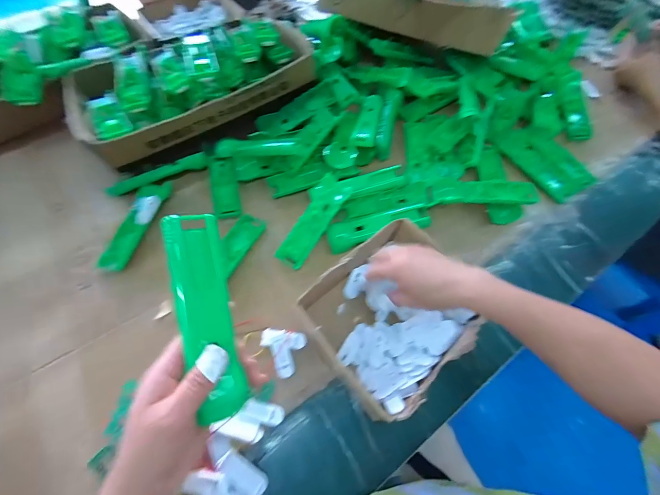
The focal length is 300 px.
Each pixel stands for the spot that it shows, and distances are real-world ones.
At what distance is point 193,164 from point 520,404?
0.64 m

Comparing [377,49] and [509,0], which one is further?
[509,0]

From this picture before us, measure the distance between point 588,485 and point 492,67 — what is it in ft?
2.52

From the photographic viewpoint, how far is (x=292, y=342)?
1.319 ft

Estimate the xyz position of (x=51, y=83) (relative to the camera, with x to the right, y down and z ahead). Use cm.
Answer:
(-52.6, -31.1, 56.5)

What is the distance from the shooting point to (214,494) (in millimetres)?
325

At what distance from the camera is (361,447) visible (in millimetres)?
363

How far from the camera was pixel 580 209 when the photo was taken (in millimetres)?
529

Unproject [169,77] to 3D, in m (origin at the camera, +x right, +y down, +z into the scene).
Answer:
(-0.285, -0.301, 0.530)

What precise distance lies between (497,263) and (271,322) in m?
0.37

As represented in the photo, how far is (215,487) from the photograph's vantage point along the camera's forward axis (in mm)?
321

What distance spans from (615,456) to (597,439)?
20 mm

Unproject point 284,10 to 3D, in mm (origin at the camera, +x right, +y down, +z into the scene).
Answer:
(-121, -627, 792)

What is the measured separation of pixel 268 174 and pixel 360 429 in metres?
0.41

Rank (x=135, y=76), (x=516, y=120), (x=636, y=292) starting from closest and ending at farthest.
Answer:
(x=135, y=76)
(x=516, y=120)
(x=636, y=292)

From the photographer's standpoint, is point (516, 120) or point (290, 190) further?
point (516, 120)

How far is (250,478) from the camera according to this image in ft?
1.10

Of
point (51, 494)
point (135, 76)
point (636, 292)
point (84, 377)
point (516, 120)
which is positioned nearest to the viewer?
point (51, 494)

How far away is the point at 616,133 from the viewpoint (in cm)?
62.9

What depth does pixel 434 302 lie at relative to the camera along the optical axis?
30.3 cm

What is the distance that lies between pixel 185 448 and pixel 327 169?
1.399 feet

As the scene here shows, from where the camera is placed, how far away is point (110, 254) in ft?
1.47

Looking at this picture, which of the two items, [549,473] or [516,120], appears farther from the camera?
[516,120]
